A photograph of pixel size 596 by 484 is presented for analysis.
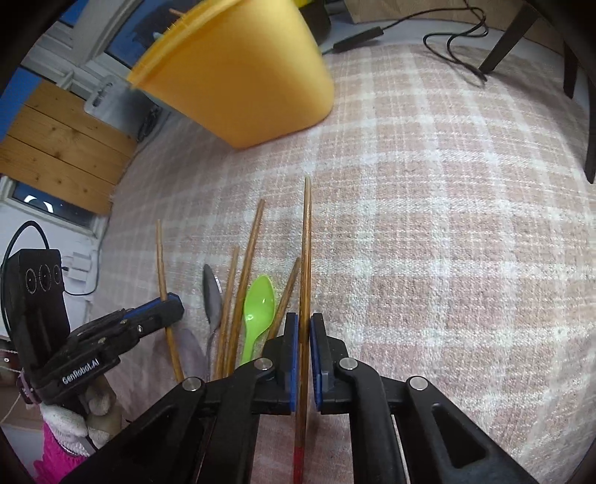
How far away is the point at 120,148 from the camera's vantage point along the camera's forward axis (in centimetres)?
43.4

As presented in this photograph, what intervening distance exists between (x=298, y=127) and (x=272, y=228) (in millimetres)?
96

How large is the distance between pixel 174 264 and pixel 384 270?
0.687 ft

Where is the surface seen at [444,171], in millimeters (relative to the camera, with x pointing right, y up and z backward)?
(96, 59, -123)

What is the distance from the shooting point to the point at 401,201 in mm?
133

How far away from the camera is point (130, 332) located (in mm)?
120

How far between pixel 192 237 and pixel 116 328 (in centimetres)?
12.6

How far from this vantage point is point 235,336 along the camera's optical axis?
162 mm

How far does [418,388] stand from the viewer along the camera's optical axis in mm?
61

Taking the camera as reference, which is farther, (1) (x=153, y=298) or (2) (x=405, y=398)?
(1) (x=153, y=298)

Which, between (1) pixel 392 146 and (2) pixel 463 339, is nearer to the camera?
(2) pixel 463 339

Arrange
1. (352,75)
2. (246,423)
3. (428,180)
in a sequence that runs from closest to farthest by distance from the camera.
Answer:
1. (246,423)
2. (428,180)
3. (352,75)

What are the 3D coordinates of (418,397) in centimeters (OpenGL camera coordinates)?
(3.8, -4.5, -5.7)

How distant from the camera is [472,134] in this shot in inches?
4.55

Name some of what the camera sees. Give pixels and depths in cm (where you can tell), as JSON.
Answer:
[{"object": "green spoon", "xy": [258, 309], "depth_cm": 15.5}, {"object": "dark chair leg", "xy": [502, 40]}]

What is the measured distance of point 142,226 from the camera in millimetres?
291

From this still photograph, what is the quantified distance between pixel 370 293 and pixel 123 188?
0.580 metres

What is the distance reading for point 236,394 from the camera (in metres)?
0.062
